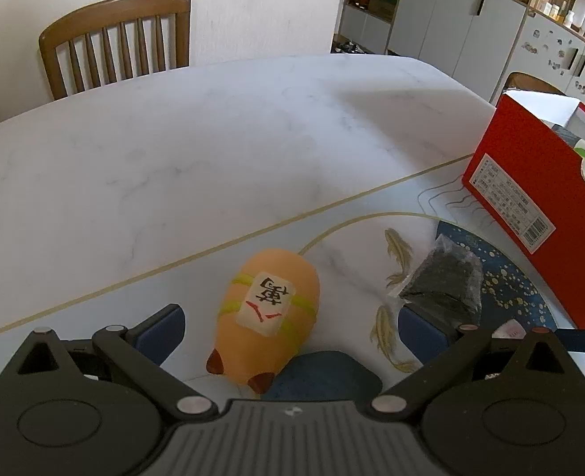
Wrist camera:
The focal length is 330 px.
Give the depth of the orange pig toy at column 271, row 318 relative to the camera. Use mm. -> 146 millimetres.
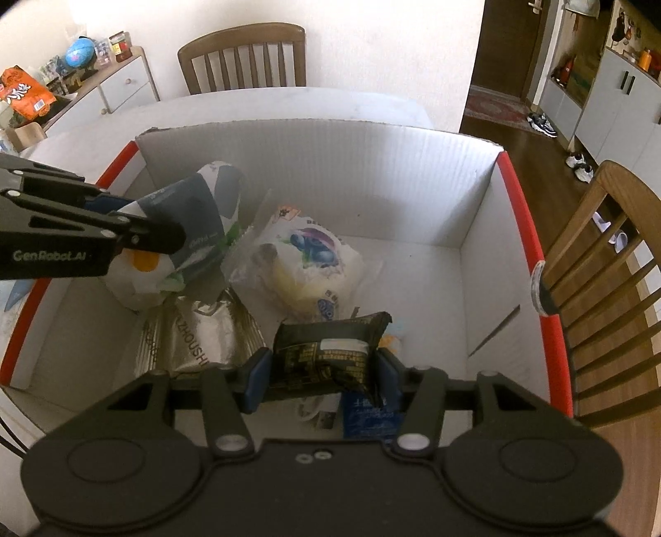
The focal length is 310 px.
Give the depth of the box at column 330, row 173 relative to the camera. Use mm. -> 211 millimetres.
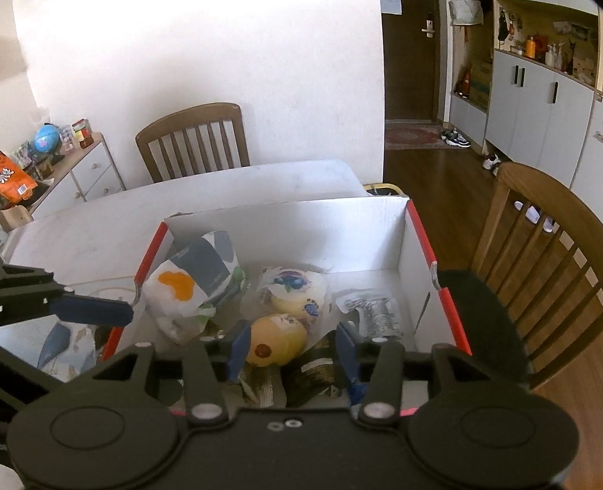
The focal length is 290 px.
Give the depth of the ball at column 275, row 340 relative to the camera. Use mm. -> 229 millimetres.
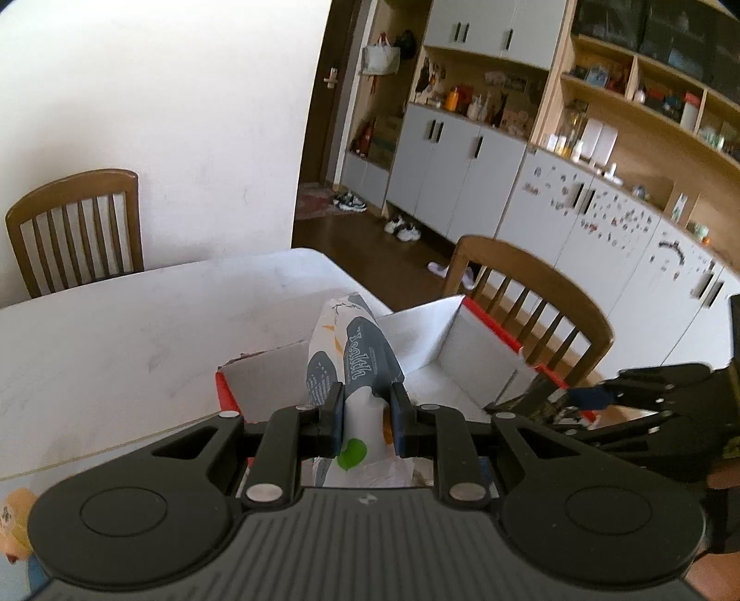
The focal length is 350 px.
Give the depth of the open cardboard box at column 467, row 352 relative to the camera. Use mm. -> 397 millimetres.
